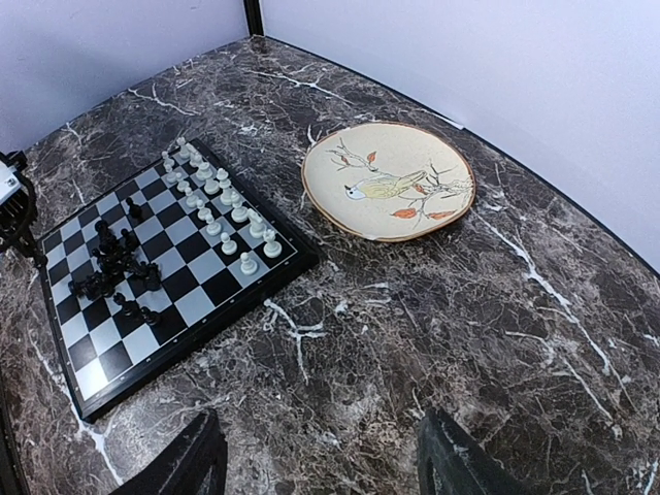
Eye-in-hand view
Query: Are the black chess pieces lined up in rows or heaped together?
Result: Most of the black chess pieces are heaped together in a jumbled pile on the board.
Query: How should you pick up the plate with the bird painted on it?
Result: Grip it gently by the rim and keep it level.
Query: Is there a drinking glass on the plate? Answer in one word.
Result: No
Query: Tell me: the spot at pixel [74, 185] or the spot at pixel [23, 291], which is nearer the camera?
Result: the spot at pixel [23, 291]
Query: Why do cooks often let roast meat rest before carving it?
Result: Resting helps the meat hold on to its juices when it is cut.
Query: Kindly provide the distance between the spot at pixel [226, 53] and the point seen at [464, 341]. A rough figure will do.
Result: 77 cm
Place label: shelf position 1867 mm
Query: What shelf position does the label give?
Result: The label gives a shelf position of 1867 mm.
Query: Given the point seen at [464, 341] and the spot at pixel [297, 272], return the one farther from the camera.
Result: the spot at pixel [297, 272]
